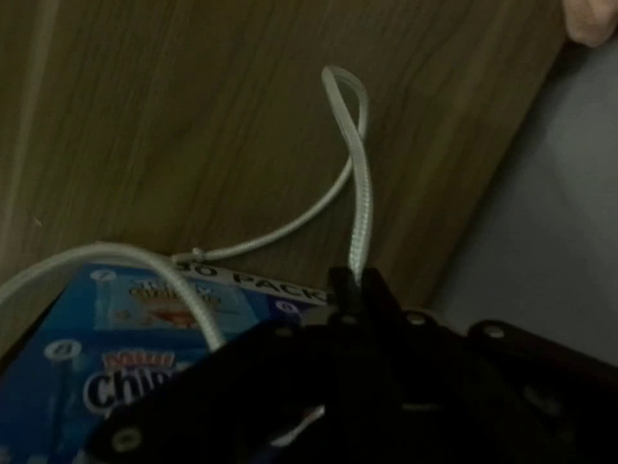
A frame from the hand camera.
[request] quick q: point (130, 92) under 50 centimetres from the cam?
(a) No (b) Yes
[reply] b
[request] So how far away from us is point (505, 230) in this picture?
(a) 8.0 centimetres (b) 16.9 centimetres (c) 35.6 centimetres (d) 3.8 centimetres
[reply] c
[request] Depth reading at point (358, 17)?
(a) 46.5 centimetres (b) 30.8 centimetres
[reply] b
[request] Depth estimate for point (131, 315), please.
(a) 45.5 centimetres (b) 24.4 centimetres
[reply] b
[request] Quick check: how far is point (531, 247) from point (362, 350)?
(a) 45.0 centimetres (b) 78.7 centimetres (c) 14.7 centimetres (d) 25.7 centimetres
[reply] d
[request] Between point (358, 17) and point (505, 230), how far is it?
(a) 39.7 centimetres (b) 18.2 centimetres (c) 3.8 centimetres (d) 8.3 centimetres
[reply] b
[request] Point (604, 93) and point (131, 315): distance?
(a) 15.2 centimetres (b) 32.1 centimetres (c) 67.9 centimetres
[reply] b
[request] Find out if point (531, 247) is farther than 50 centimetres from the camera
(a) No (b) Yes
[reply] a
